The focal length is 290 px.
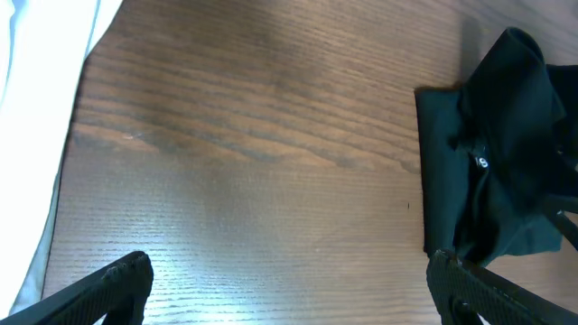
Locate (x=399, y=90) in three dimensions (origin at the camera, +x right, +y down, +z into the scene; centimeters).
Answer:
(11.7, -7.8, 31.8)

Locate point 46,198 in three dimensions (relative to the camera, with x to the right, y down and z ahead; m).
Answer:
(-0.170, 0.024, 0.201)

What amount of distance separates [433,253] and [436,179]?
8.3 cm

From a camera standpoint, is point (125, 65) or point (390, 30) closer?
point (125, 65)

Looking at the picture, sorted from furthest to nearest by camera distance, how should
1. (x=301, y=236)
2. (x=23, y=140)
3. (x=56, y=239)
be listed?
(x=301, y=236) → (x=56, y=239) → (x=23, y=140)

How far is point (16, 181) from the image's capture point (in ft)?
0.625

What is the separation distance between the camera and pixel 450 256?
0.088 metres

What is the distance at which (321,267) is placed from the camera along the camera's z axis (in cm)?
28.8

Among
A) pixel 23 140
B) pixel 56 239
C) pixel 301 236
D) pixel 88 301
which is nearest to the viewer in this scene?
pixel 88 301

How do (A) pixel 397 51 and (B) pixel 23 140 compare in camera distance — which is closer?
(B) pixel 23 140

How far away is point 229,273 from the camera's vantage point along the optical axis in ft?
0.843

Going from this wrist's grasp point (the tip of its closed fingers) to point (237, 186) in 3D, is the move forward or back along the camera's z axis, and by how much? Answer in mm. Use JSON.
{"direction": "forward", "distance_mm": 163}

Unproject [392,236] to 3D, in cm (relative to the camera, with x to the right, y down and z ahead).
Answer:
(10.9, 7.9, 31.7)

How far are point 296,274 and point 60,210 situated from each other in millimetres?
200

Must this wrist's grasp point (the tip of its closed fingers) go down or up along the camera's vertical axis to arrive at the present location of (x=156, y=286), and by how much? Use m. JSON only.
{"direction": "down", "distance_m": 0.067}

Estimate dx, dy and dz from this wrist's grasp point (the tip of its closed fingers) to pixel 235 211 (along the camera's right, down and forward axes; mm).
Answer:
(-49, 9, 163)

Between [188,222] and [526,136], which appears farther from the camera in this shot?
[526,136]

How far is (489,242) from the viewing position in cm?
32.3

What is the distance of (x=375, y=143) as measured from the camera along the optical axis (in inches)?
12.10

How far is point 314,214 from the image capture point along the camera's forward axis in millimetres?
284

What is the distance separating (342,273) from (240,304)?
0.343ft

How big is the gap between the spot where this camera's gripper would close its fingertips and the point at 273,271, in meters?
0.188

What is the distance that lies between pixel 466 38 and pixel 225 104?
0.993ft

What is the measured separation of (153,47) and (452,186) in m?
0.319

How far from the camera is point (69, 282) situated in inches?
8.49

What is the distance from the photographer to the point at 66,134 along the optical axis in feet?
0.700

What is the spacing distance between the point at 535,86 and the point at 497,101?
0.034 m
